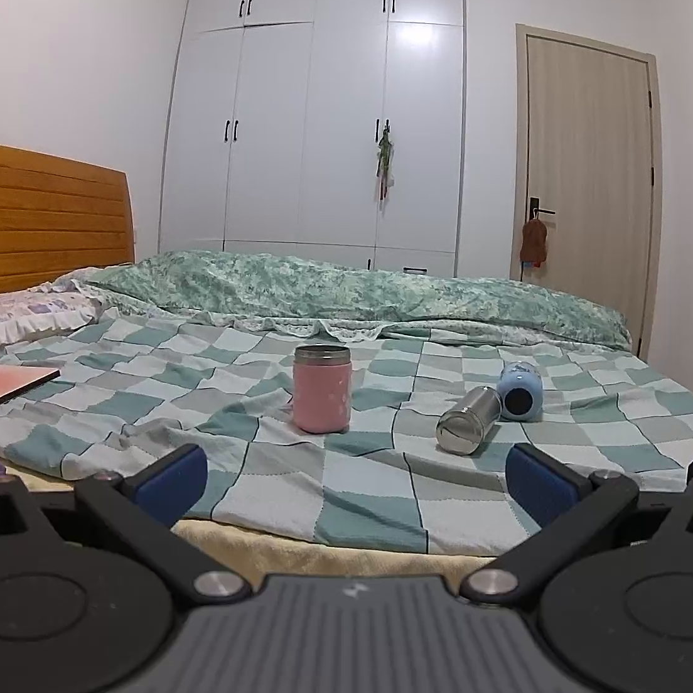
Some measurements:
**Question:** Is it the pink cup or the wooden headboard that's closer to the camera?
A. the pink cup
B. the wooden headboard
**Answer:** A

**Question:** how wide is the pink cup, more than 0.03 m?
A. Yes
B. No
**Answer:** A

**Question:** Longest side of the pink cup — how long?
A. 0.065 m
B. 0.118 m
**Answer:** B

